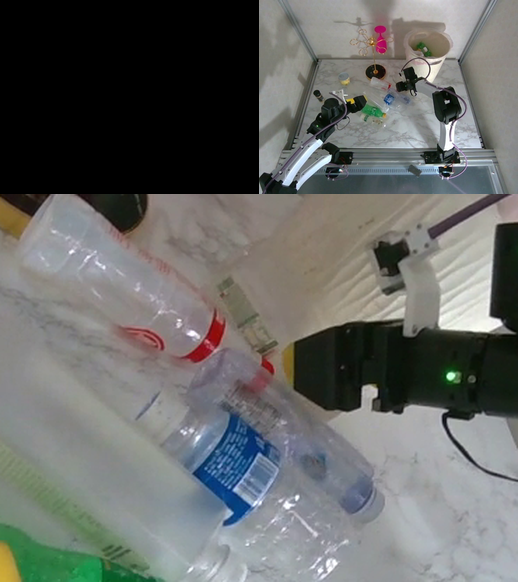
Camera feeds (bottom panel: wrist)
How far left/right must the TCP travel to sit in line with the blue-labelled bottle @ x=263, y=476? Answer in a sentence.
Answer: The lateral offset of the blue-labelled bottle @ x=263, y=476 from the gripper fingertips is 2.0 centimeters to the left.
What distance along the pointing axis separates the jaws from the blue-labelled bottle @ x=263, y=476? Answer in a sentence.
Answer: Along where the gripper points, the separation between its tips and the blue-labelled bottle @ x=263, y=476 is 20.9 centimeters.
